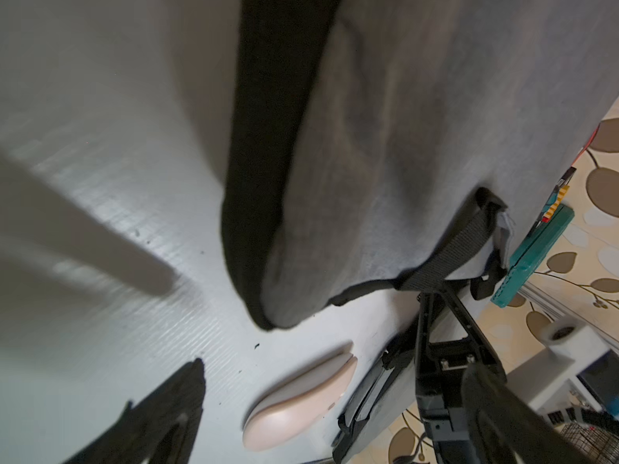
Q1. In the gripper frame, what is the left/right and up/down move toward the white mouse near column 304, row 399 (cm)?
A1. Shift 2.2cm left and 10.7cm down.

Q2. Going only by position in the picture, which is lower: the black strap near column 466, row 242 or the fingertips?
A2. In the picture, the fingertips appear lower than the black strap near column 466, row 242.

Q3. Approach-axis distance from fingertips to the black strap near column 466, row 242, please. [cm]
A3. Looks like 6.6cm.

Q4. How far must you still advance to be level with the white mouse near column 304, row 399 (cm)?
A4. 5.8cm in the pointing direction.

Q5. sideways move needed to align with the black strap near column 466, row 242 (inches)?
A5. Maybe 2.9in right.

